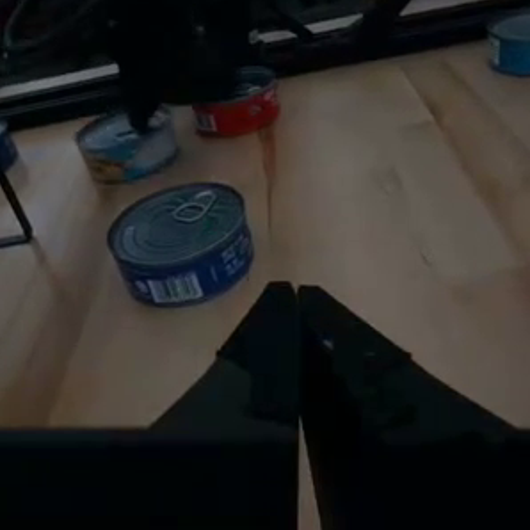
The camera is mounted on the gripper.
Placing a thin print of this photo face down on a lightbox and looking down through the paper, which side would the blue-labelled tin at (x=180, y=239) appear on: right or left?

right

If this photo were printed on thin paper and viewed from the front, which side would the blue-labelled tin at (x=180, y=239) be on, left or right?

left

